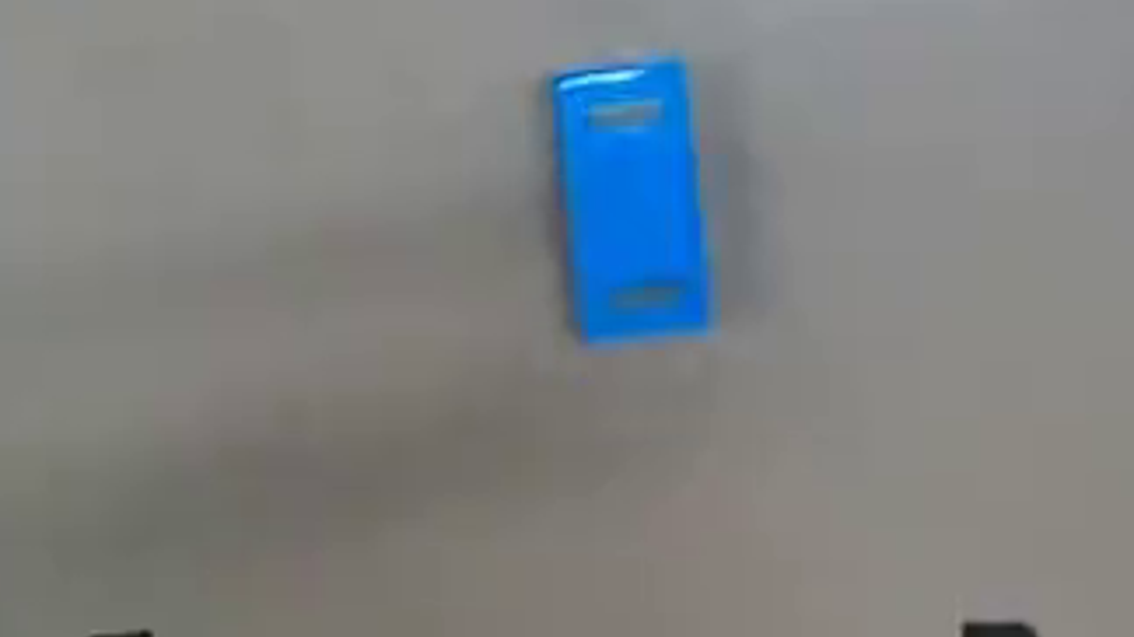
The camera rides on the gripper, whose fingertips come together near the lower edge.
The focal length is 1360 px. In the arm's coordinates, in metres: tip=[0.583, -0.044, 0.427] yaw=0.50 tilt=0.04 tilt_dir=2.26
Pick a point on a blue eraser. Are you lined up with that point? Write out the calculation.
Blue eraser: pixel (638, 278)
Where the gripper would land: (639, 228)
Offset right in the picture ≈ 0.001 m
Offset up in the picture ≈ -0.020 m
Picture right, in the arm's axes = (cos(yaw), sin(yaw)) = (cos(0.50), sin(0.50)) = (0.878, 0.479)
Picture up, in the arm's axes = (-sin(yaw), cos(yaw)) = (-0.479, 0.878)
Move = offset right × picture right + offset up × picture up = 0.001 × (0.878, 0.479) + (-0.020) × (-0.479, 0.878) = (0.010, -0.017) m
New position = tip + move = (0.583, -0.044) + (0.010, -0.017) = (0.593, -0.061) m
Distance to move = √(0.010² + (-0.017)²) = 0.01972 m
Lined up (within 0.02 m)? 0.01972 < 0.02, so yes
